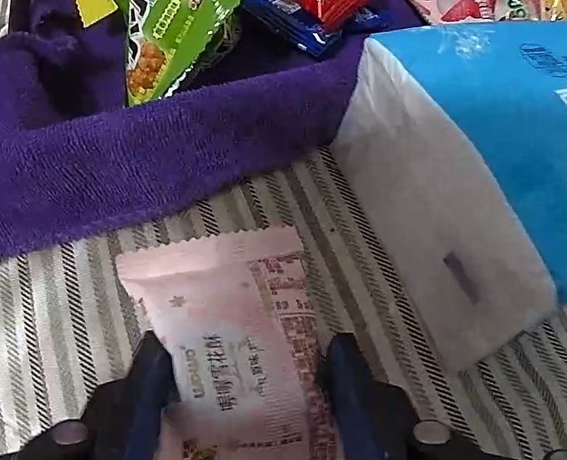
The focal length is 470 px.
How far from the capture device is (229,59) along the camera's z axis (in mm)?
169

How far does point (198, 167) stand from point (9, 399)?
0.09 meters

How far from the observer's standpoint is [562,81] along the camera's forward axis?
0.11m

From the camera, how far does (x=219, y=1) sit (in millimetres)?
126

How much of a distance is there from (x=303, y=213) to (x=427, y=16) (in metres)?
0.13

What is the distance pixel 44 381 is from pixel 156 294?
0.04m

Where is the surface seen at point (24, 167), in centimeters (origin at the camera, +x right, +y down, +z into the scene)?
(-7.2, -1.8, 11.5)

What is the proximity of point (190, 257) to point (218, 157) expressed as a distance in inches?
1.26

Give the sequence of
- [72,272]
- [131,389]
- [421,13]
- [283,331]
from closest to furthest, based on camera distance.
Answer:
[131,389] → [283,331] → [72,272] → [421,13]

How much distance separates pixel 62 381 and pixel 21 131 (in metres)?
0.07

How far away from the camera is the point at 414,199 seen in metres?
0.12

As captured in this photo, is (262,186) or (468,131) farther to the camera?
(262,186)

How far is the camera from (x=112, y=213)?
135mm

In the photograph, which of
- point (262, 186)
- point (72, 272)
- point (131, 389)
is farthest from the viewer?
point (262, 186)

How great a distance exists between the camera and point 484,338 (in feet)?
0.35

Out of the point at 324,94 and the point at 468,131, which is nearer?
the point at 468,131

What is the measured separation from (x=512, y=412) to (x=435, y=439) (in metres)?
0.06

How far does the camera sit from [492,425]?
0.12 m

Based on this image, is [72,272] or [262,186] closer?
[72,272]

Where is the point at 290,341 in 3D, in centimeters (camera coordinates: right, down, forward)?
(0.2, 2.7, 11.2)

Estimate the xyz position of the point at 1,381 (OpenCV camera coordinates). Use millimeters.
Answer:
(-82, 45, 113)

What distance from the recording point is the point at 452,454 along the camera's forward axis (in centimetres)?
7.0

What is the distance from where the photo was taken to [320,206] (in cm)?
15.2
